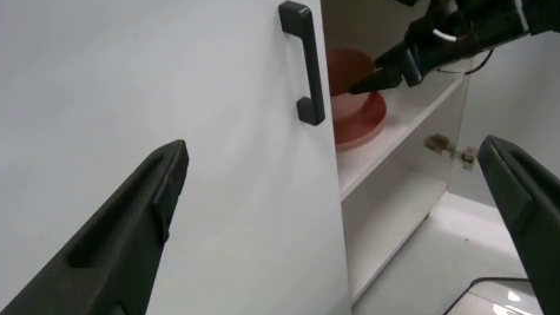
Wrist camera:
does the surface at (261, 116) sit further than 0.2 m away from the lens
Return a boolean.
True
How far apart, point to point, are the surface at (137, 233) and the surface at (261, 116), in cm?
Approximately 21.6 cm.
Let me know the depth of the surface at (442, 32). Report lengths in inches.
Maybe 17.5 in.
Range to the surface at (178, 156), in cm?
Its depth is about 11.9 cm.
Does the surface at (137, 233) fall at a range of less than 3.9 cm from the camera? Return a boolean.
False
